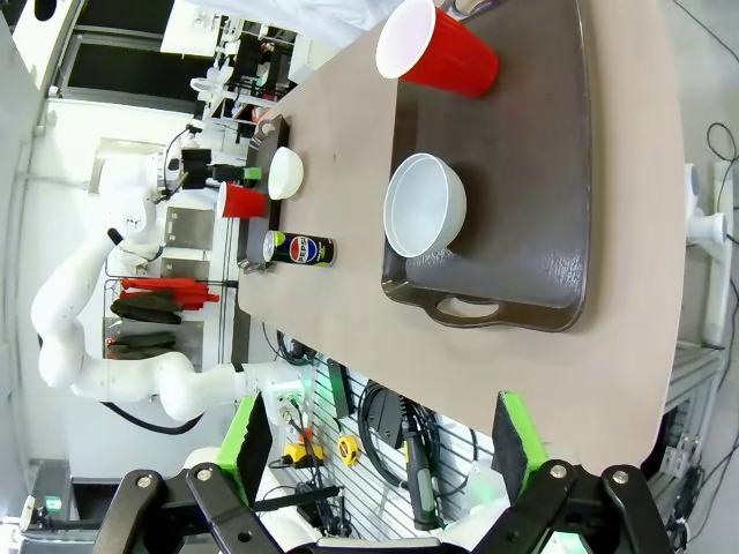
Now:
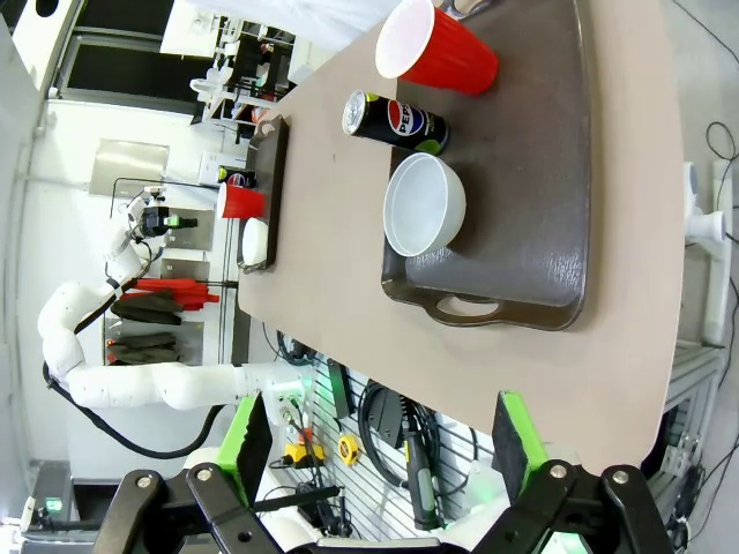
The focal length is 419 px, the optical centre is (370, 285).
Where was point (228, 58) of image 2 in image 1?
[228, 57]
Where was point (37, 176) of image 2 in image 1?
[37, 174]
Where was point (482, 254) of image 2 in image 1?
[482, 255]
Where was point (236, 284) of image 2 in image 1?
[236, 284]
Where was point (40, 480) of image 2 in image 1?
[40, 479]
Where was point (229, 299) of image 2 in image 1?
[229, 299]
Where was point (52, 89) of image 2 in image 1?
[52, 88]
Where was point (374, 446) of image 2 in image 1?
[374, 446]
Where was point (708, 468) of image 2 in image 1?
[707, 468]
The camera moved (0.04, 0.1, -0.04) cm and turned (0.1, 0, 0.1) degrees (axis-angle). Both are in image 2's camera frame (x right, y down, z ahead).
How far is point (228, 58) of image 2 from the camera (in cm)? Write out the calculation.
Same point in image 1: (228, 57)
Lens distortion: too large to triangulate
Depth by eye ≈ 261.8 cm
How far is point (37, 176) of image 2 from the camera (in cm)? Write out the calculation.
Same point in image 1: (37, 174)
Lens distortion: too large to triangulate
Depth by eye ≈ 334.2 cm
